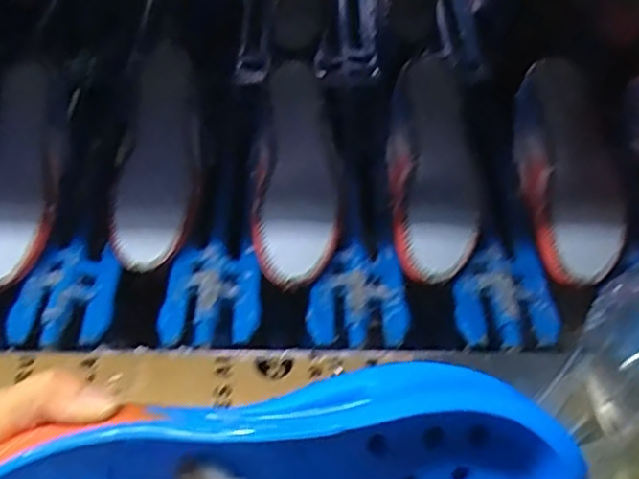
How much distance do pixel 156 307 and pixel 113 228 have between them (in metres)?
0.096

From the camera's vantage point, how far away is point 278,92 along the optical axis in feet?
2.330

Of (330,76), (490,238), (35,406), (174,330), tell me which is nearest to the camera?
(35,406)

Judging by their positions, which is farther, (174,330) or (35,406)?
(174,330)

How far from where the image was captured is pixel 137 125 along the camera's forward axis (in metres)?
0.719

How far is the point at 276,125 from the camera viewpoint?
69.3 centimetres

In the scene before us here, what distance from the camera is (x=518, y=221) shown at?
72.3 centimetres

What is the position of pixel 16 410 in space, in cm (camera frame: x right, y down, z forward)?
(-11.4, 6.4, 24.8)

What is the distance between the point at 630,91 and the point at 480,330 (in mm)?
370

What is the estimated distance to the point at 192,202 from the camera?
0.690 metres

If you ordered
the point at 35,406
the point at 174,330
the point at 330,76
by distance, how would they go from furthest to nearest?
1. the point at 330,76
2. the point at 174,330
3. the point at 35,406

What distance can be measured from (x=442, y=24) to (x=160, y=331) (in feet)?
1.975

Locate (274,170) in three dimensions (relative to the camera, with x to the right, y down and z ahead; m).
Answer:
(-0.045, -0.070, 0.664)

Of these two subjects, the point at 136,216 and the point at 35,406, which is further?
the point at 136,216

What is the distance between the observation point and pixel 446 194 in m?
0.668

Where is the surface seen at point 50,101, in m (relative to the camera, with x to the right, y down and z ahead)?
(-0.290, -0.149, 0.708)

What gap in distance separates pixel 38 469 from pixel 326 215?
436mm

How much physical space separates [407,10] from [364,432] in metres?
0.716

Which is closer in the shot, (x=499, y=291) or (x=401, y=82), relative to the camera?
(x=499, y=291)

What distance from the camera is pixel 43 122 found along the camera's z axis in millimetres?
710

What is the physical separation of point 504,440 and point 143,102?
1.892 ft

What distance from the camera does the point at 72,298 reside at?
64.3 centimetres

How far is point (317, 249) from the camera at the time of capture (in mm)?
645
